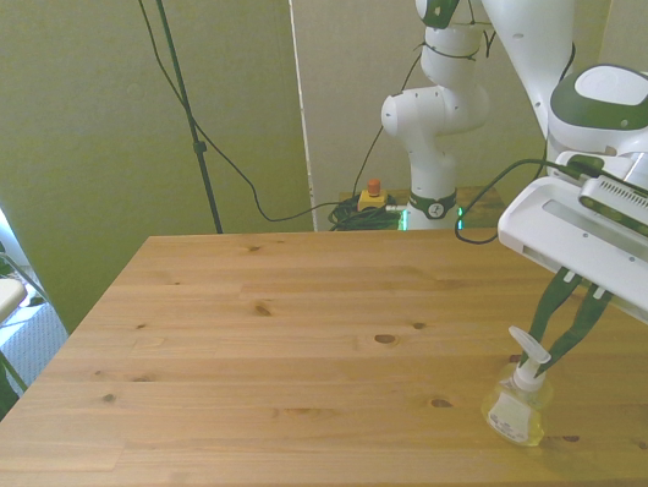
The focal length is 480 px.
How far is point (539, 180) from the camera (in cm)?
47.7
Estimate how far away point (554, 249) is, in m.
0.453
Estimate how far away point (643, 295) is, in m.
0.417
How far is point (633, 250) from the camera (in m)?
0.436
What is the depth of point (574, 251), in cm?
44.7
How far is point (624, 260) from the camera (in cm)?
43.3
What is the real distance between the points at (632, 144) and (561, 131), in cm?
7.0
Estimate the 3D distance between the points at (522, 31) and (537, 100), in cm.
9.0
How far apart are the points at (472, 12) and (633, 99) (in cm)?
39.4
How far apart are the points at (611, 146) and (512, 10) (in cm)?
24.5
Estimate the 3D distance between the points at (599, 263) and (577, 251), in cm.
2.2
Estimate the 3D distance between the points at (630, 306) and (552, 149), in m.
0.199
